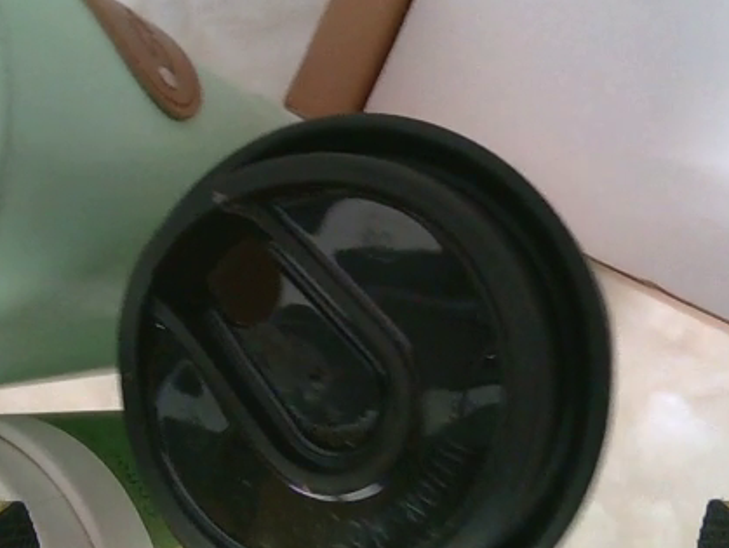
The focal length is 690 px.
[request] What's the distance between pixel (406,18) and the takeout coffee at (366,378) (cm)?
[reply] 15.2cm
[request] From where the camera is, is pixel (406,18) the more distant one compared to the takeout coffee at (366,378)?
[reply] Yes
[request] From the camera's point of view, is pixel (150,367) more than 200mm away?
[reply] No
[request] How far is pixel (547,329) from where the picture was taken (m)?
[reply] 0.098m
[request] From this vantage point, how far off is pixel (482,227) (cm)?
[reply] 9.9cm
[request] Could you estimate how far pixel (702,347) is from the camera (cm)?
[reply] 19.7cm
